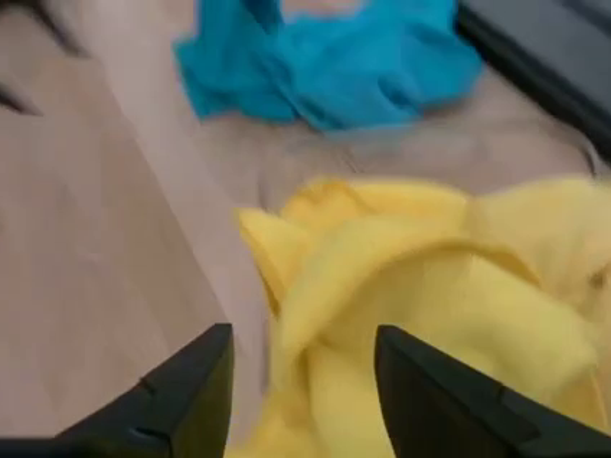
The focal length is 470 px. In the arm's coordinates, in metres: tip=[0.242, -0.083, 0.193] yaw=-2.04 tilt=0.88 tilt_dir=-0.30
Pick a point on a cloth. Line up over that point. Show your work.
Cloth: at (346, 71)
Going straight down, the gripper lands at: (353, 450)
Error right in the image ≈ 0.021 m
Error up in the image ≈ 0.268 m
Image right, in the arm's axes = (cos(yaw), sin(yaw)) = (cos(-2.04), sin(-2.04)) = (-0.452, -0.892)
Image up, in the arm's axes = (-sin(yaw), cos(yaw)) = (0.892, -0.452)
Move = error right · image right + error up · image up = 0.021 · (-0.452, -0.892) + 0.268 · (0.892, -0.452) = (0.230, -0.140) m
Goal = tip + move = (0.242, -0.083) + (0.230, -0.140) = (0.472, -0.223) m
Length of the move = √(0.230² + (-0.140)²) = 0.269 m
Lined up to begin with (within 0.02 m)? 0.269 ≥ 0.02, so no
